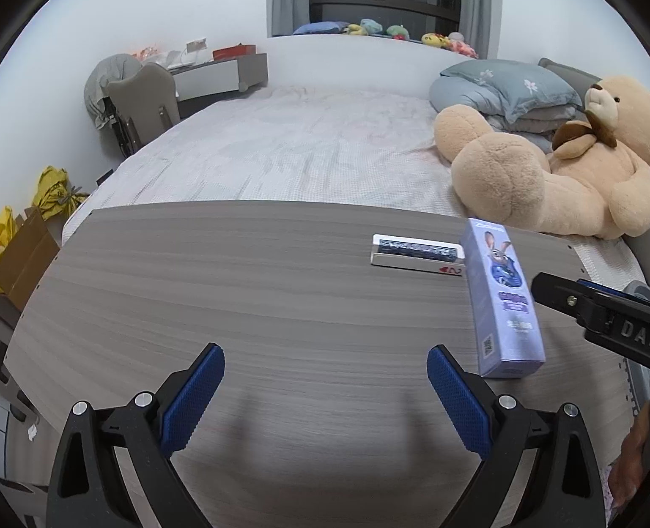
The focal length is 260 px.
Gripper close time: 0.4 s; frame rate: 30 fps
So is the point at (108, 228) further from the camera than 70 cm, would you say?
no
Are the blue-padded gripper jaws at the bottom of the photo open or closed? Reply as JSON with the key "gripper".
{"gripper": "open"}
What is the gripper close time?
0.4 s
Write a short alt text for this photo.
Robot gripper over a table in a bedroom
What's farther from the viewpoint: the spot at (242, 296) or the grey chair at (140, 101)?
the grey chair
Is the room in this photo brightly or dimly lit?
Brightly lit
